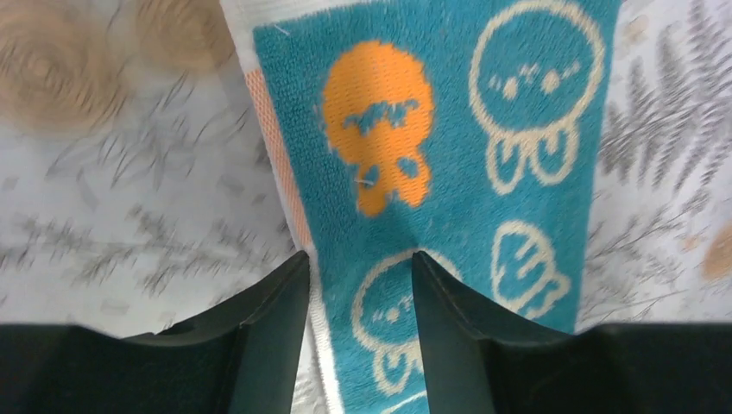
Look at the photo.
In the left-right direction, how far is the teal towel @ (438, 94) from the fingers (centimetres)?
2.9 centimetres right.

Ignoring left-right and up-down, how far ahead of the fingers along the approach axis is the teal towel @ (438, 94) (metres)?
About 0.043 metres.

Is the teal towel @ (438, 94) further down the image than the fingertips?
No.

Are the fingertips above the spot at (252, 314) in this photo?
Yes.

